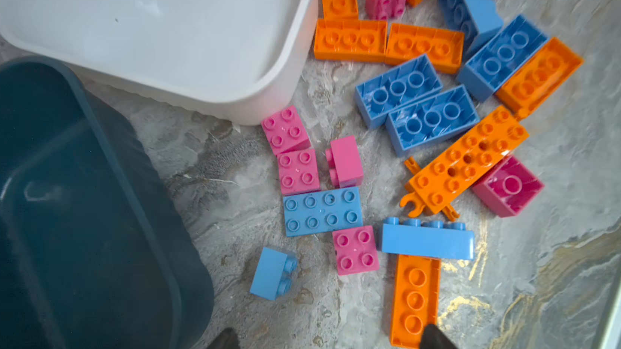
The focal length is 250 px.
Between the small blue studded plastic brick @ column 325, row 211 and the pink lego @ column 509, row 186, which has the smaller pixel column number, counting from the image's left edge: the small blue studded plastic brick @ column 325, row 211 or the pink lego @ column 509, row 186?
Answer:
The small blue studded plastic brick.
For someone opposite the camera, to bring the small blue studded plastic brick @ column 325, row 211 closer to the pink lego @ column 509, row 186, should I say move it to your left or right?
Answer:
Left.
